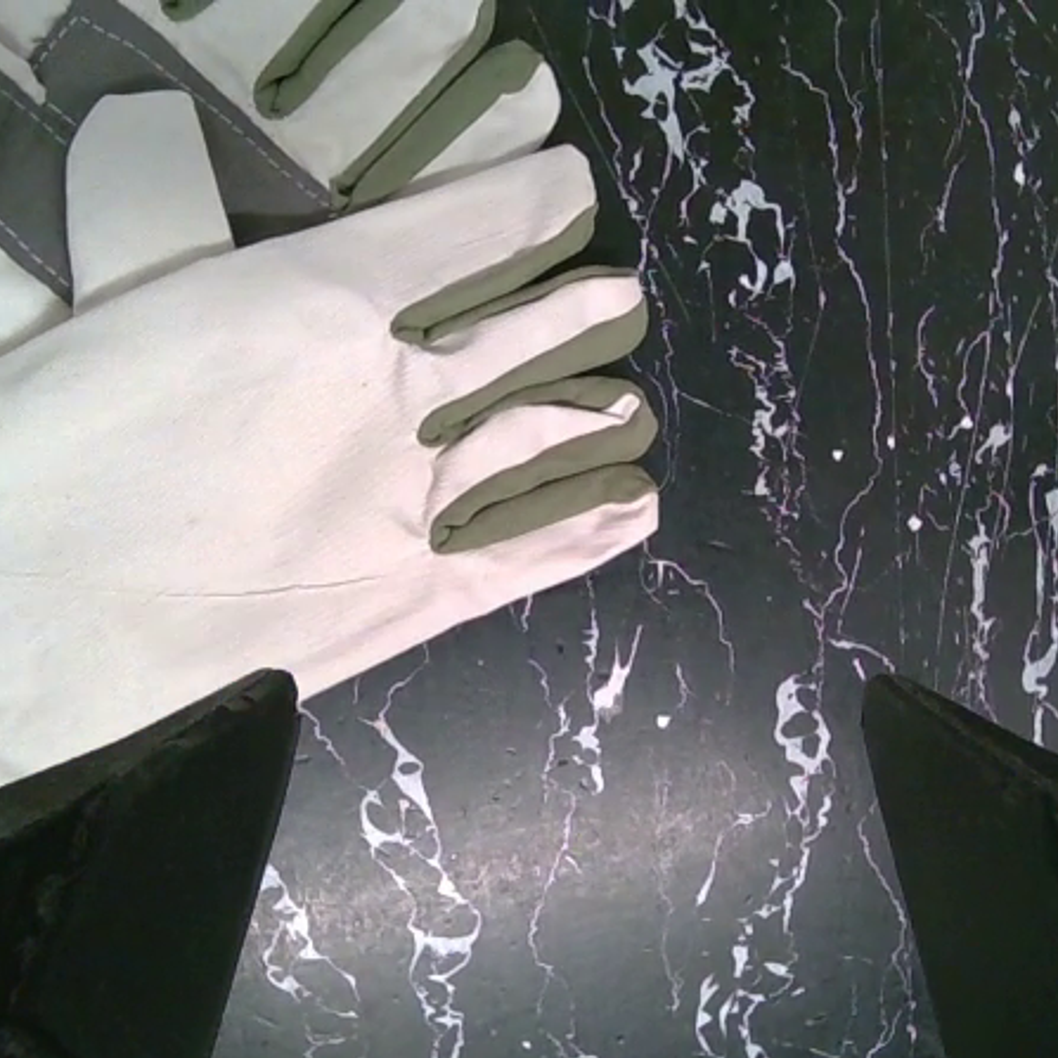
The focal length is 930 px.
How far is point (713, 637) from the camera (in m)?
0.36
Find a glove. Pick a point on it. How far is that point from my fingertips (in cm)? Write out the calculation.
Where the fingertips would meet: at (578, 693), depth ≈ 14.9 cm
Glove: at (325, 443), depth ≈ 28.5 cm
Ahead = object depth - fingertip depth = 28.5 - 14.9 = 13.6 cm
Right of the fingertips ≈ -7.9 cm
Down from the fingertips ≈ -5.9 cm
Total distance = √(ahead² + right² + down²) = √(13.6² + (-7.9)² + (-5.9)²) = 16.8 cm
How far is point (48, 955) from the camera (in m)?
0.08
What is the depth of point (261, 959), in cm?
31.1
